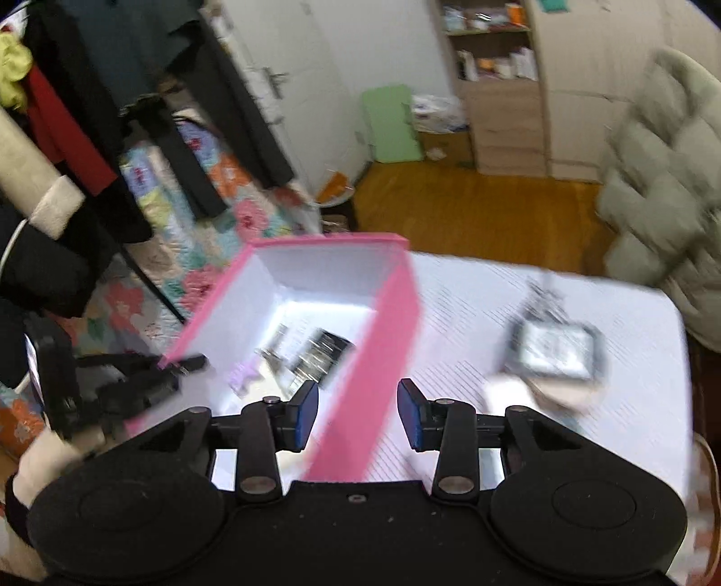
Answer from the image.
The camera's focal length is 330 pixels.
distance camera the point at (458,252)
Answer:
145.9 centimetres
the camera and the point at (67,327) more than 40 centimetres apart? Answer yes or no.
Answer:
yes
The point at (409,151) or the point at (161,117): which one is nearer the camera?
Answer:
the point at (161,117)
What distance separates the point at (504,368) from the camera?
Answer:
26.3 centimetres
